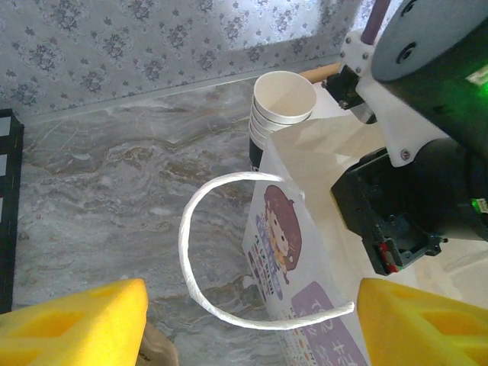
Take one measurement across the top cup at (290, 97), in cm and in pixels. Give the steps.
Actual size ≈ 8.4 cm
Endpoints: (255, 97), (316, 97)
Size in pixels = 316 − 255 = 61 px
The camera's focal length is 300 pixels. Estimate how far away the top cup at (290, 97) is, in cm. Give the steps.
Depth = focal length × actual size / size in pixels = 300 × 8.4 / 61 = 41.3 cm
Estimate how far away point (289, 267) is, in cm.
25.4
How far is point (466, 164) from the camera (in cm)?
13.3
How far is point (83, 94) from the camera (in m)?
0.585
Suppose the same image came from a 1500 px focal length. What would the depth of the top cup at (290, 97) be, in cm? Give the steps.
Depth = focal length × actual size / size in pixels = 1500 × 8.4 / 61 = 206.6 cm
